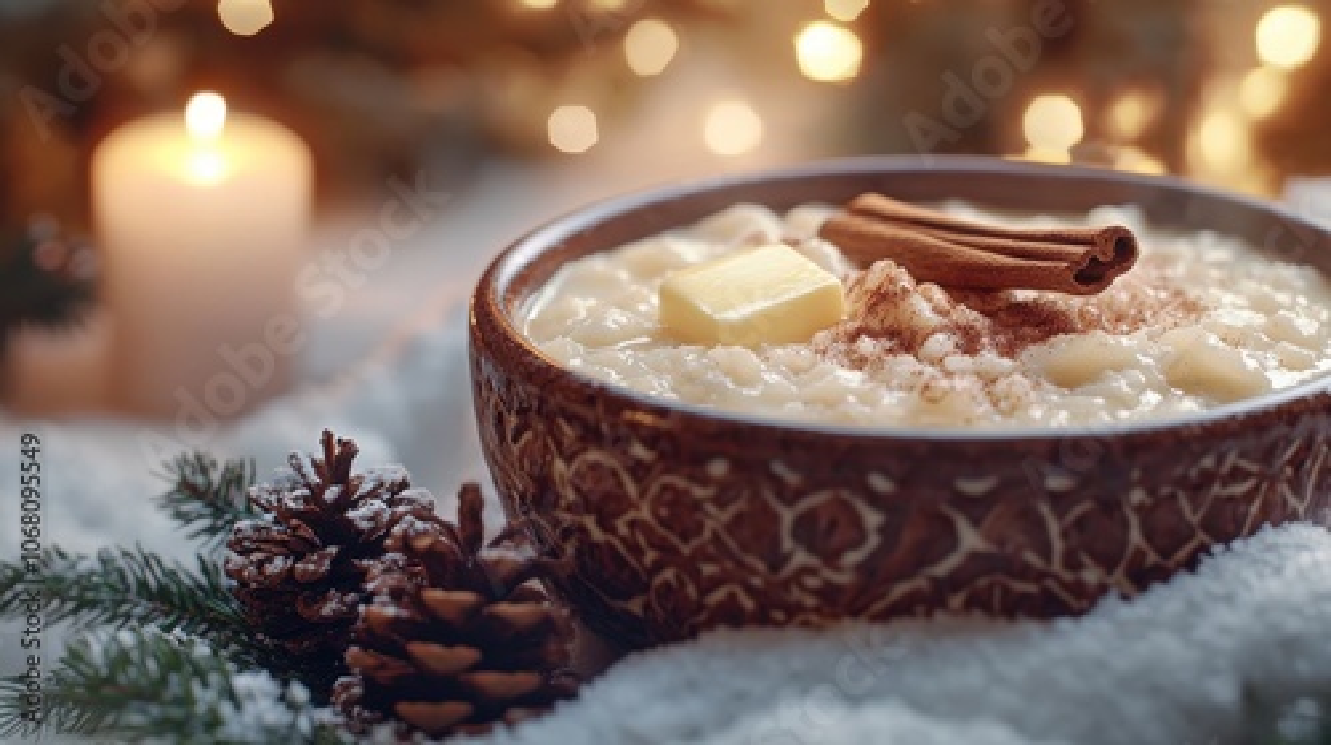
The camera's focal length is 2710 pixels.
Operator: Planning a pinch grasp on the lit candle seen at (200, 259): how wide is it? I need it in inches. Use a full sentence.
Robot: To grasp the lit candle seen at (200, 259), the gripper must open about 2.4 inches.
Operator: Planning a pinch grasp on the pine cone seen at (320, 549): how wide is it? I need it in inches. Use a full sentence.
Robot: To grasp the pine cone seen at (320, 549), the gripper must open about 1.6 inches.
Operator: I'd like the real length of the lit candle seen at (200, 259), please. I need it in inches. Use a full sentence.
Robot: Lengthwise, the lit candle seen at (200, 259) comes in at around 4.0 inches.
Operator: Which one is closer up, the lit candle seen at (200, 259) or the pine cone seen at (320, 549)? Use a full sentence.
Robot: Of the lit candle seen at (200, 259) and the pine cone seen at (320, 549), the shallower in depth is the pine cone.
